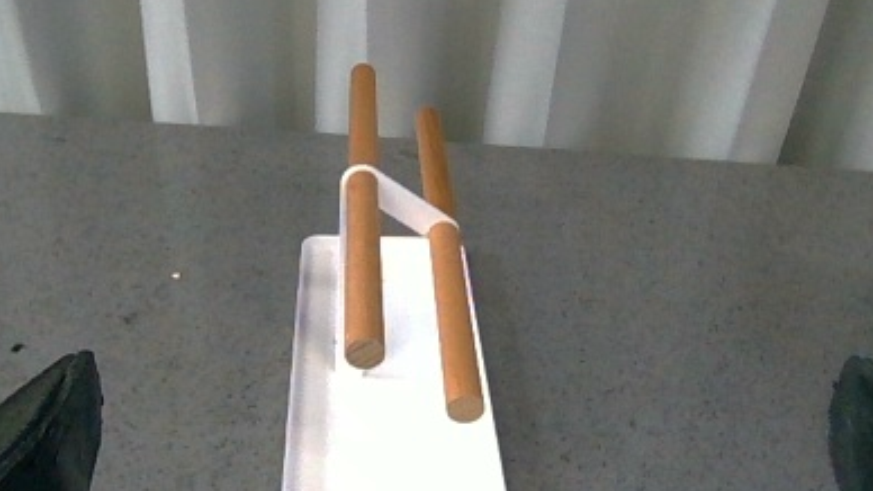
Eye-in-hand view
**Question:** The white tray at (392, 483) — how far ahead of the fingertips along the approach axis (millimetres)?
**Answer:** 232

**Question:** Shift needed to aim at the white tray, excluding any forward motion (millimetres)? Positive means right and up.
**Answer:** +0, -267

